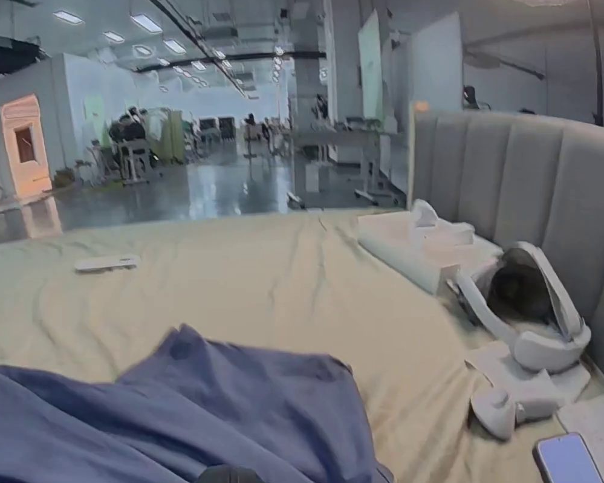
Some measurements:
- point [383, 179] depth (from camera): 461.3 cm
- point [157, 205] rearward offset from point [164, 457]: 342.5 cm
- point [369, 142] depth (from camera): 346.2 cm
